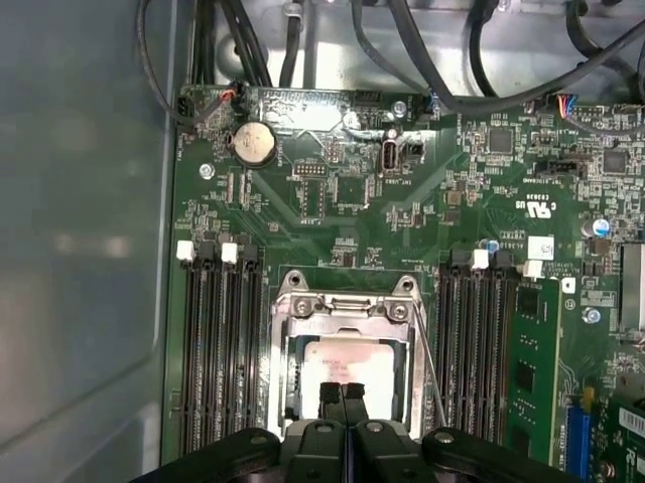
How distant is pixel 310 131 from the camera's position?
7.87 inches

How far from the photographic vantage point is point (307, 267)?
199 mm

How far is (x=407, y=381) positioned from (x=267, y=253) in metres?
0.092

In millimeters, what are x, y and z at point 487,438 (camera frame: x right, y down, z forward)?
(82, 94, 193)

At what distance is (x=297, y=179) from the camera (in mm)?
199

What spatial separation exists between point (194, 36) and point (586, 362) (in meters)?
0.265

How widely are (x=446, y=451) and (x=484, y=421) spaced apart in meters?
0.108

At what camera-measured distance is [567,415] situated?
0.647 feet

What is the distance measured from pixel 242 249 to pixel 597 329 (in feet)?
0.588

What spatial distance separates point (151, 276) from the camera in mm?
185

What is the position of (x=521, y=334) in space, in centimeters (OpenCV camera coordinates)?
(9.3, 4.1, 18.3)

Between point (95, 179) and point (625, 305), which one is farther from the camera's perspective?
point (625, 305)

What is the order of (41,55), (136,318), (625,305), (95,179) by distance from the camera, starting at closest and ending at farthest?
(41,55)
(95,179)
(136,318)
(625,305)

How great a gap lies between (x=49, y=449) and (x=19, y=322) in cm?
4.4

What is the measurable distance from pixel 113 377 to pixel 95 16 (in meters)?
0.129

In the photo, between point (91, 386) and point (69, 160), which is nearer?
point (69, 160)

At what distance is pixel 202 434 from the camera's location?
0.195 metres

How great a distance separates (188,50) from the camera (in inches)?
8.35

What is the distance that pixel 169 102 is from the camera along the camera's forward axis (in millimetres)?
192

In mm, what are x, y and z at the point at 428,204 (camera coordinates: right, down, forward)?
(54, -21, 199)

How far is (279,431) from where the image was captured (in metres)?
0.195

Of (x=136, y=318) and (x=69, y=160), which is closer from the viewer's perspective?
(x=69, y=160)

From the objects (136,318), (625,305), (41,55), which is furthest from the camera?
(625,305)
